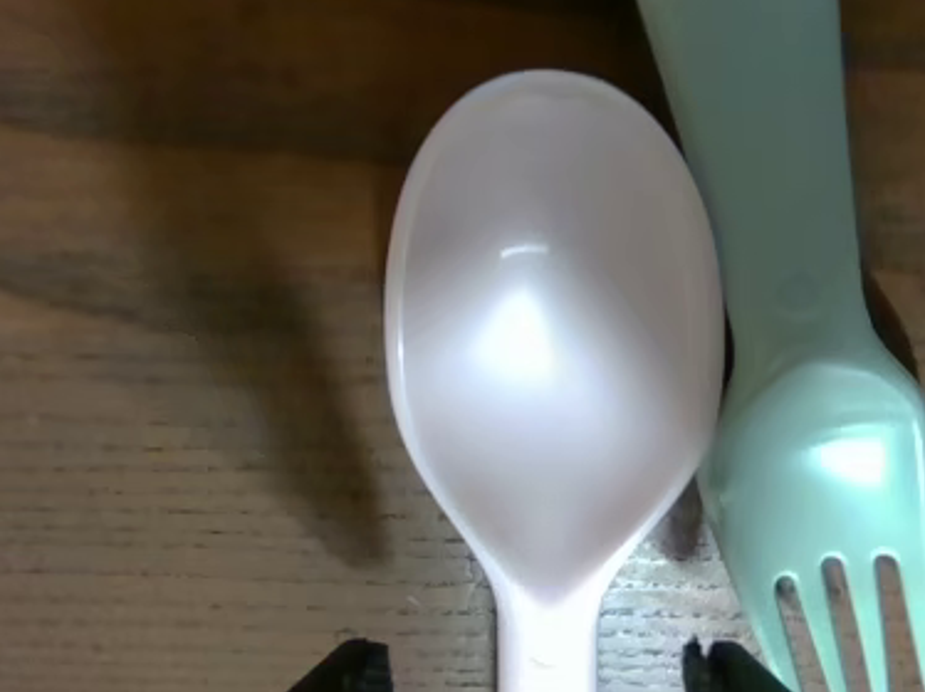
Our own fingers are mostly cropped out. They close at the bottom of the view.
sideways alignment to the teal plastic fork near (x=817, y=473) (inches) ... right 1.3
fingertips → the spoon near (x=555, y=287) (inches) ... 2.0
